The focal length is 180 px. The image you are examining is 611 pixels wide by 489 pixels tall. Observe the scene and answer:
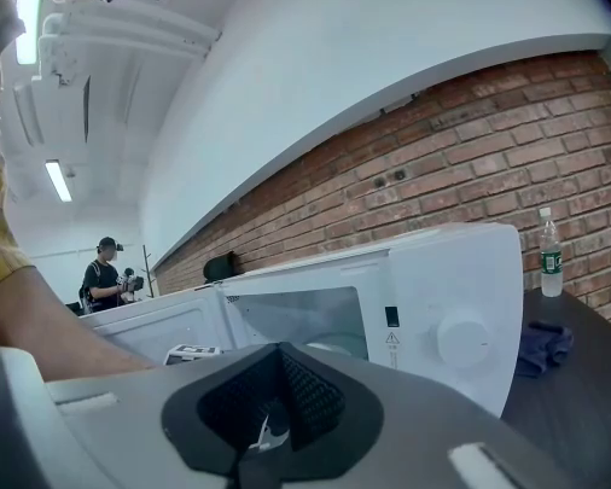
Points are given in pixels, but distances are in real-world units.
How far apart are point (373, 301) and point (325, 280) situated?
58 millimetres

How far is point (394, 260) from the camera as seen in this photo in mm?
151

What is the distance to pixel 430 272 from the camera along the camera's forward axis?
0.126 metres

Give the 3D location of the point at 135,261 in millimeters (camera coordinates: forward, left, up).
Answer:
(3071, 3781, -333)

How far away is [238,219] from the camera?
109.1 cm

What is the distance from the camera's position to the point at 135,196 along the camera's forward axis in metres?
3.007

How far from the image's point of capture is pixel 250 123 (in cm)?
76.2

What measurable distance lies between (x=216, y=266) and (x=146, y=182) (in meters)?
2.704

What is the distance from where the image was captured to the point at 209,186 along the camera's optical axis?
1032 millimetres

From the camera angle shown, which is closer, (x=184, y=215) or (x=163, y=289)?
(x=184, y=215)

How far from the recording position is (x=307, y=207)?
796 millimetres

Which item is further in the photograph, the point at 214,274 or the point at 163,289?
the point at 163,289

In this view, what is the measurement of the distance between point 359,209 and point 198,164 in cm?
112.3

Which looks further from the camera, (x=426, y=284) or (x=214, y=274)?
(x=214, y=274)

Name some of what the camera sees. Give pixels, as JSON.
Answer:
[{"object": "round dial", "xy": [460, 338]}]

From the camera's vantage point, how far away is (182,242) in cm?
158.0

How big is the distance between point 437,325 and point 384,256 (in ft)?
0.243

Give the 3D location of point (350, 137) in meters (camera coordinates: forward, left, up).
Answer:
(0.644, -0.178, 0.408)
